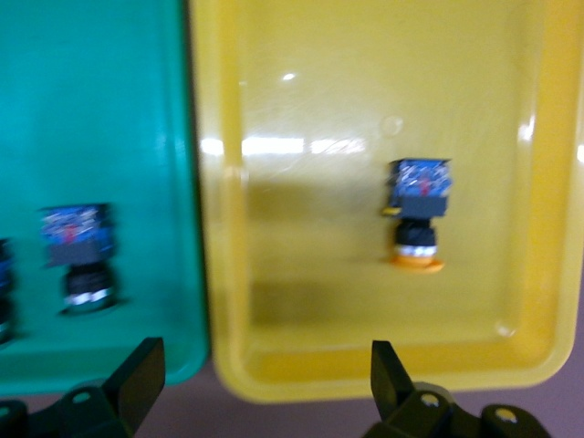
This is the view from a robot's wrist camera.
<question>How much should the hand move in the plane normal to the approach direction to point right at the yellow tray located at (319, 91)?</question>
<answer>right 3.0 cm and up 14.0 cm</answer>
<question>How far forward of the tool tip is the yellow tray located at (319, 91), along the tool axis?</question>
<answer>10.4 cm</answer>
